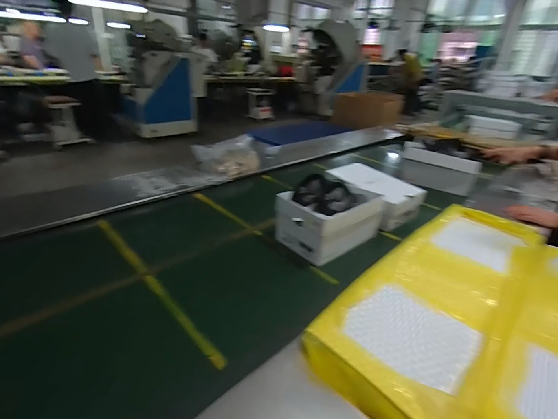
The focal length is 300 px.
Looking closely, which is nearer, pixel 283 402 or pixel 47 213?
pixel 283 402

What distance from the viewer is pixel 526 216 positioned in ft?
3.874

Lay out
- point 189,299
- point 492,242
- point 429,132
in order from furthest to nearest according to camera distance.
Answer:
point 429,132 > point 492,242 > point 189,299

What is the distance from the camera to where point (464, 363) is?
1.717 feet

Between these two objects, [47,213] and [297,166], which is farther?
[297,166]

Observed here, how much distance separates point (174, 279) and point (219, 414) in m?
0.368

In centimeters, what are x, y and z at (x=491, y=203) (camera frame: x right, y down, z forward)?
(108.3, -3.2, 153.7)

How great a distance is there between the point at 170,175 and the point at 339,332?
107.3cm

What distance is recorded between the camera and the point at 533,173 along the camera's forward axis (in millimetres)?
1786

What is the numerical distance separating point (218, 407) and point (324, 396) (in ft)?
0.549

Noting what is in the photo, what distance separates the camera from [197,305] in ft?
2.265

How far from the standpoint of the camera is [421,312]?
0.638 metres

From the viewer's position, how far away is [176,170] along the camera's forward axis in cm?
138.6

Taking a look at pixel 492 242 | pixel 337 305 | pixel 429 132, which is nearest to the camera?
pixel 337 305

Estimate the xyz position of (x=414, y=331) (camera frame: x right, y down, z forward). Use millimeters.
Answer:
(264, 239, 590)

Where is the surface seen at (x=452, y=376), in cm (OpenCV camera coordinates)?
(28.9, 27.9, 50.4)

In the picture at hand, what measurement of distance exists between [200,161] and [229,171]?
156 mm

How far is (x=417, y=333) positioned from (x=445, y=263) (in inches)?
11.50

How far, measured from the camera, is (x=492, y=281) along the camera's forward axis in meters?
0.740

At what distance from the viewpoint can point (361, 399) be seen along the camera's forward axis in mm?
477

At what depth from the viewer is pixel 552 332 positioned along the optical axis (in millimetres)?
605

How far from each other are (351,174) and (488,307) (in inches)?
26.44

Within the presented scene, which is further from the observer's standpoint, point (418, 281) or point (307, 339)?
point (418, 281)
